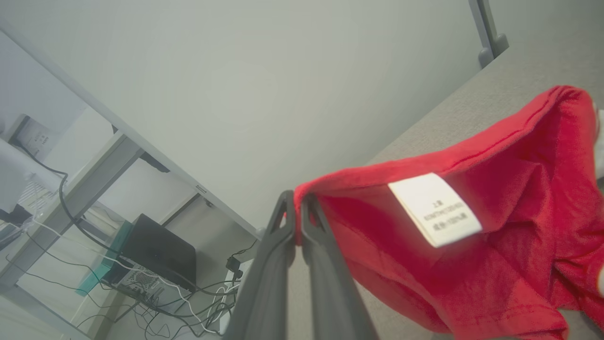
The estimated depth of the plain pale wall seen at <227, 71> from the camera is 23 inches.
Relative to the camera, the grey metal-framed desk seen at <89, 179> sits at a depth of 26 inches.
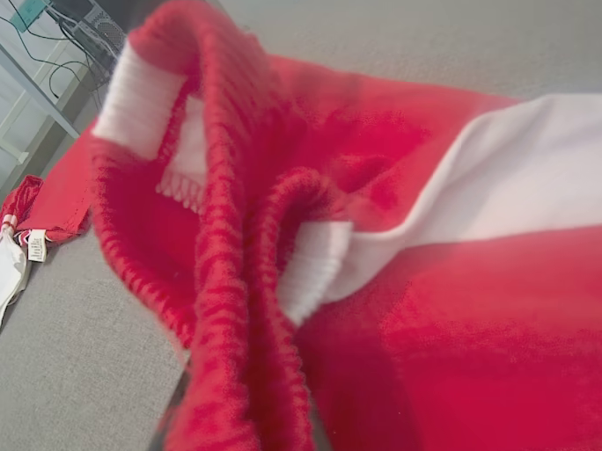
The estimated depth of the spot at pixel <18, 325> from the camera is 14 inches.
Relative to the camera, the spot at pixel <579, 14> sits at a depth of 8 inches.
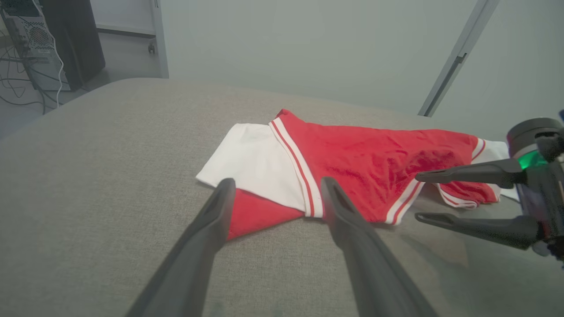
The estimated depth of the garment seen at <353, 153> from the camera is 11 inches.
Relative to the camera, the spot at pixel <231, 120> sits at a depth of 13 inches.
